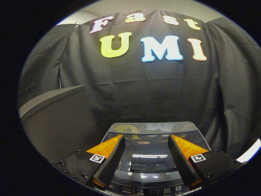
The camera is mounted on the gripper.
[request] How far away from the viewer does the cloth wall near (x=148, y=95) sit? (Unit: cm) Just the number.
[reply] 74.5
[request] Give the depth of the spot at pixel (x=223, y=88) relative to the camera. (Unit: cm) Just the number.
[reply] 45.2
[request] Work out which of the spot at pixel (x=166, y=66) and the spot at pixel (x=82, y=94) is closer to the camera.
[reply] spot at pixel (x=82, y=94)
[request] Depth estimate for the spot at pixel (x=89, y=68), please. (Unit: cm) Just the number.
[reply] 75.8
